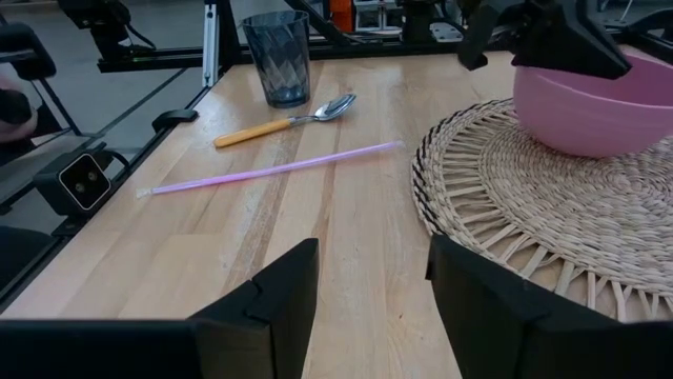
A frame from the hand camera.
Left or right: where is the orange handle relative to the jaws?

Left for the orange handle.

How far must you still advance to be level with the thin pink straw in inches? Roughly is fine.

11 in forward.

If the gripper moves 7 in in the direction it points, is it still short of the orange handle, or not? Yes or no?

Yes.

